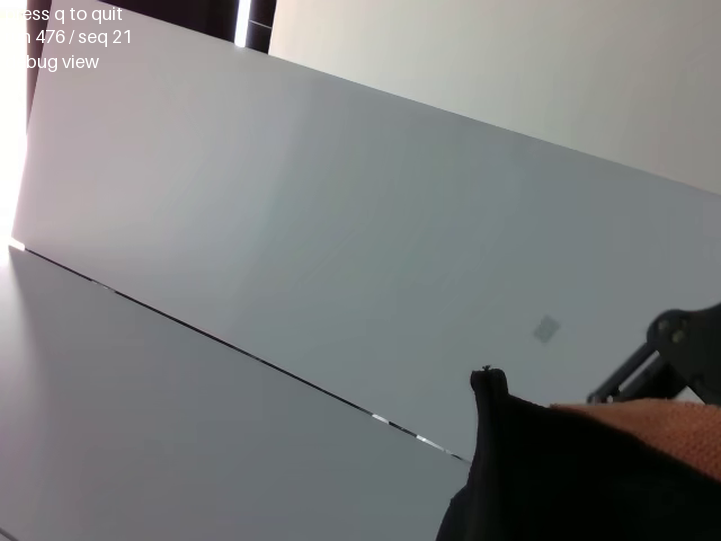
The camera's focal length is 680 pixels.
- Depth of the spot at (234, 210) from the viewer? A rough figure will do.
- Approximately 934 millimeters
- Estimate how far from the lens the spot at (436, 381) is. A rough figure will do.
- Approximately 862 millimeters
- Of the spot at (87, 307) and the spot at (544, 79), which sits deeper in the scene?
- The spot at (544, 79)
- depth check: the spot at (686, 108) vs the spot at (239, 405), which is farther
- The spot at (686, 108)
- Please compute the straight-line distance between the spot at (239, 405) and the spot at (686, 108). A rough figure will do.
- Approximately 1855 millimeters
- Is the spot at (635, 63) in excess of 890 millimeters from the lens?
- Yep
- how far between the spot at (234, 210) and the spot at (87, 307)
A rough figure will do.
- Approximately 254 millimeters
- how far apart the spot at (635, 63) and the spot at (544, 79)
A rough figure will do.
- Approximately 286 millimeters
